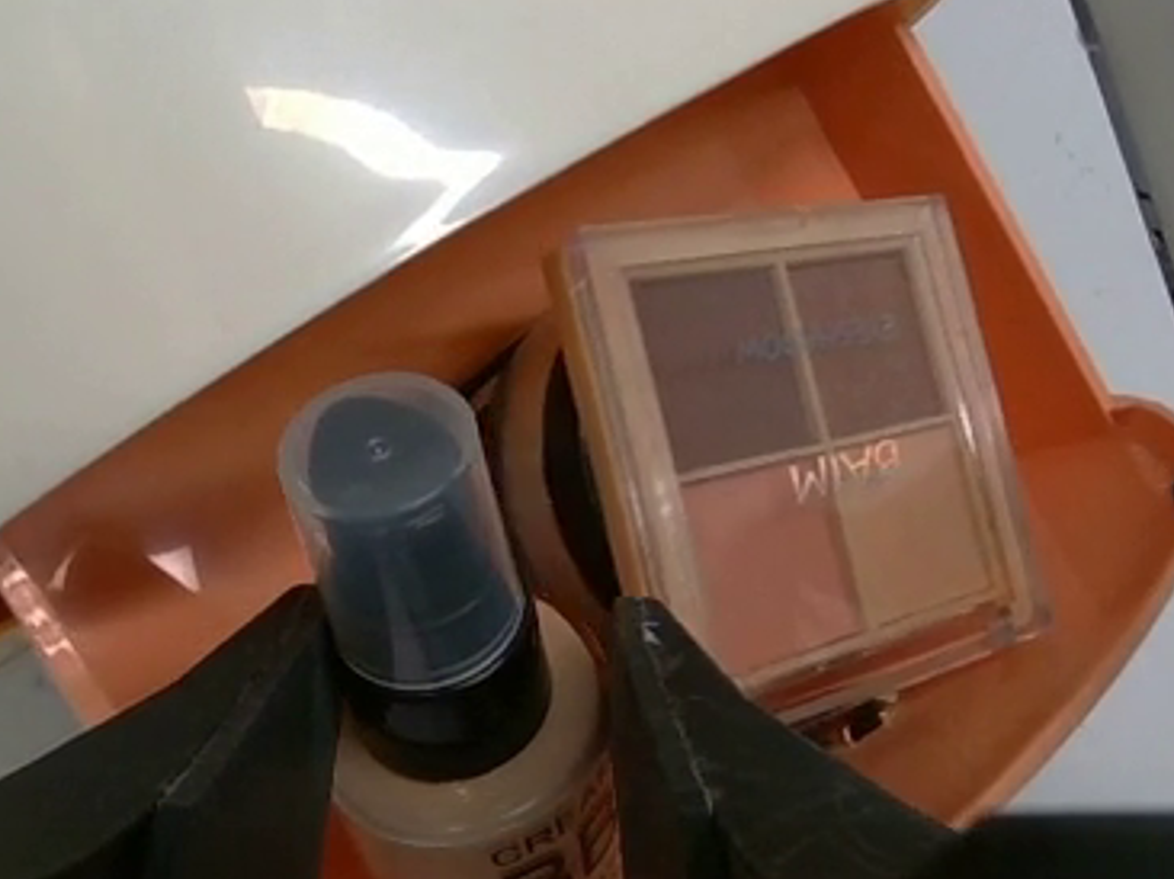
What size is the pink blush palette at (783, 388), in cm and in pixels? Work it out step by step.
Physical span ≈ 6.8 cm
Edge pixels: (741, 215), (860, 702)
Span in pixels = √((860 - 741)² + (702 - 215)²) = 501 px
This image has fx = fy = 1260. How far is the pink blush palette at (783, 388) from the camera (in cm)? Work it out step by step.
Depth = focal length · physical span / span in pixels = 1260 · 6.8 / 501 = 17.1 cm
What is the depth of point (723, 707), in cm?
10.5
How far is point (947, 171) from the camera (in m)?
0.24
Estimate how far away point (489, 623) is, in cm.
12.5
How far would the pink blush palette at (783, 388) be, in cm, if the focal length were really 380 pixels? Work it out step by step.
Depth = focal length · physical span / span in pixels = 380 · 6.8 / 501 = 5.2 cm
